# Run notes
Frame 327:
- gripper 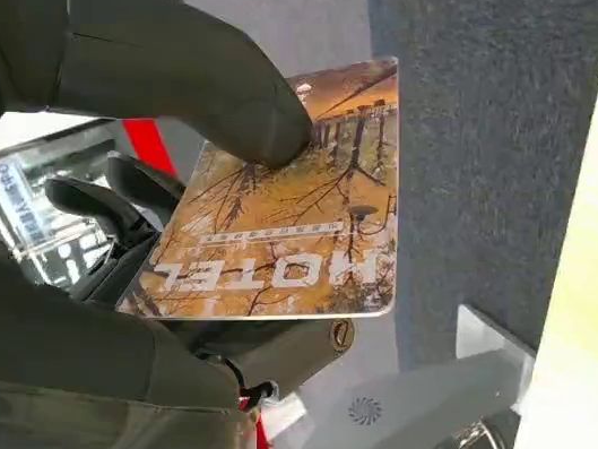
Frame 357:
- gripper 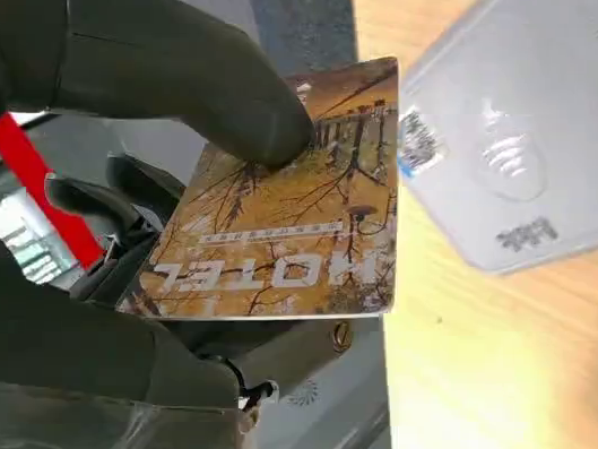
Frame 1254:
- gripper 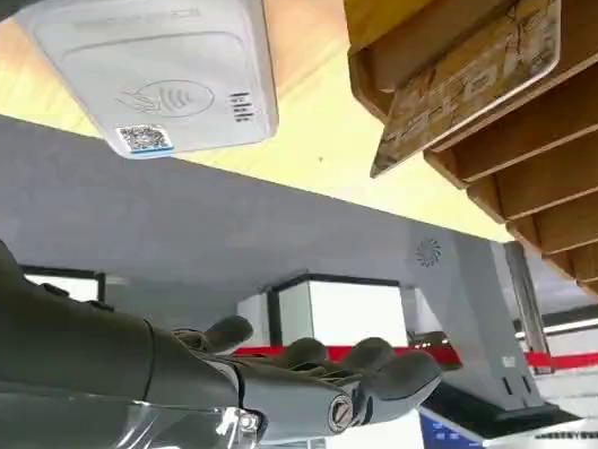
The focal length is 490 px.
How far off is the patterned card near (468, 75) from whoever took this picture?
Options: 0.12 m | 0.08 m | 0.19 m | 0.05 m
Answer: 0.12 m
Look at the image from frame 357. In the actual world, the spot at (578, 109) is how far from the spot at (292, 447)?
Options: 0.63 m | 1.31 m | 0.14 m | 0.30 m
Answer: 1.31 m
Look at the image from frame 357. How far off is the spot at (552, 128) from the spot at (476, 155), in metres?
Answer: 0.03 m
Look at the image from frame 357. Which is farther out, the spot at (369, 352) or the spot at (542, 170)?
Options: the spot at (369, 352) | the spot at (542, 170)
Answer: the spot at (369, 352)
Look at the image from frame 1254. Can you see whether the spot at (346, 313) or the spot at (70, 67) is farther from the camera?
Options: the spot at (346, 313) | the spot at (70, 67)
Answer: the spot at (346, 313)
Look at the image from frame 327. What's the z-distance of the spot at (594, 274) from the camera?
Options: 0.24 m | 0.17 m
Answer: 0.24 m
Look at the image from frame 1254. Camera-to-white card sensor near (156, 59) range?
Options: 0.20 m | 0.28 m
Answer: 0.20 m
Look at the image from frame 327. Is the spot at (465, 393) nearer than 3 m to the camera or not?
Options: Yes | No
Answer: Yes
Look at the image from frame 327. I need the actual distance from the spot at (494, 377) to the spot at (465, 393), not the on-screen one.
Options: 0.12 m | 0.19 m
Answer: 0.12 m
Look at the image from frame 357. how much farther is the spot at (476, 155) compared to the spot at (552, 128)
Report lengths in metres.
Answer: 0.03 m
